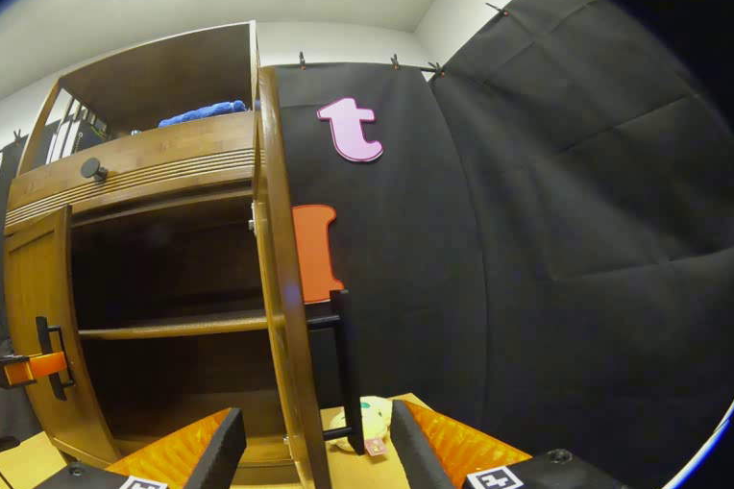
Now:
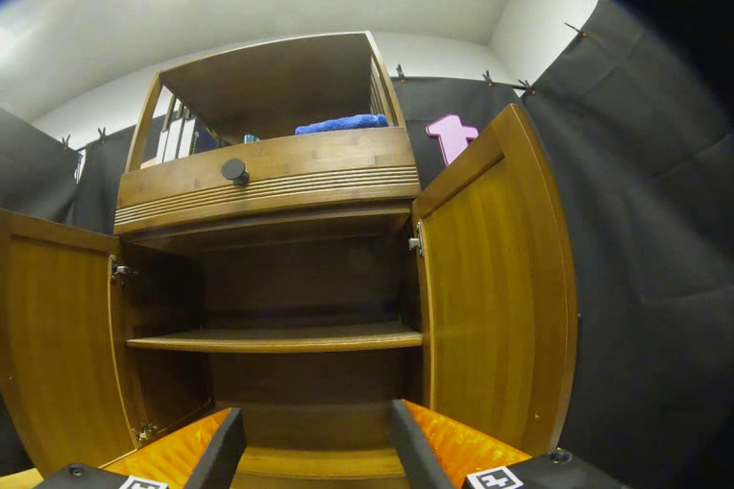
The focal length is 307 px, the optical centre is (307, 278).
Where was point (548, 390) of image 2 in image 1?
[297, 375]
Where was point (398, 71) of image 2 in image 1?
[299, 59]
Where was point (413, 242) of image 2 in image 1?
[251, 224]
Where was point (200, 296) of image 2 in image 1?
[95, 290]
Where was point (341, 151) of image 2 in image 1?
[192, 140]
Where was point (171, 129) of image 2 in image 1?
[60, 131]
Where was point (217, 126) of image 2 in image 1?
[115, 122]
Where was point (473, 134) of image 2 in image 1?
[368, 116]
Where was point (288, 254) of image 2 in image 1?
[172, 244]
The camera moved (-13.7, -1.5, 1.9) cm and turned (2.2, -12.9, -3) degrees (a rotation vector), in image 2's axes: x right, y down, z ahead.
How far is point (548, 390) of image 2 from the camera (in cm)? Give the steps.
Same point in image 1: (297, 375)
Lens distortion: too large to triangulate
Depth by eye ≈ 15.0 cm
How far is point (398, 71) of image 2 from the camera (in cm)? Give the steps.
Same point in image 1: (299, 59)
Lens distortion: too large to triangulate
Depth by eye ≈ 97.7 cm
